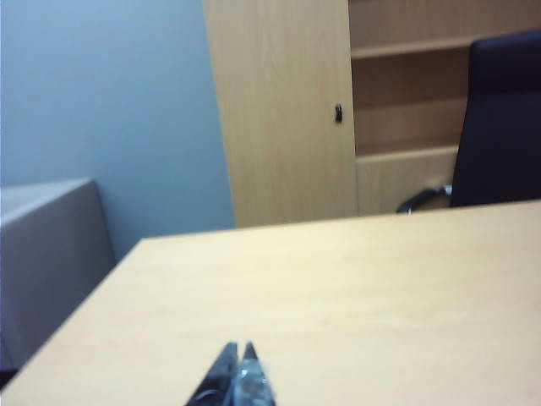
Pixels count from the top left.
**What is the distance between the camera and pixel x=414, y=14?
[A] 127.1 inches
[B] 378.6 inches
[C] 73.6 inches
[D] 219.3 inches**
C

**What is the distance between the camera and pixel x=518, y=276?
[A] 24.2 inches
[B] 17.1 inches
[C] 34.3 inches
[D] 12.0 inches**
A

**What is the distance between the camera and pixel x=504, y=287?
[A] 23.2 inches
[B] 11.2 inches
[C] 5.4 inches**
A

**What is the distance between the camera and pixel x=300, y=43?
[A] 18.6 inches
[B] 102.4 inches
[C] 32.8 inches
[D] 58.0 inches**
D

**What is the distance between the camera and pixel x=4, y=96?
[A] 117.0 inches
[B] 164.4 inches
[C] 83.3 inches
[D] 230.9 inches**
C

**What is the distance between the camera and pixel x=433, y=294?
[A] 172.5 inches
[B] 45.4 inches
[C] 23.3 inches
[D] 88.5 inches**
C

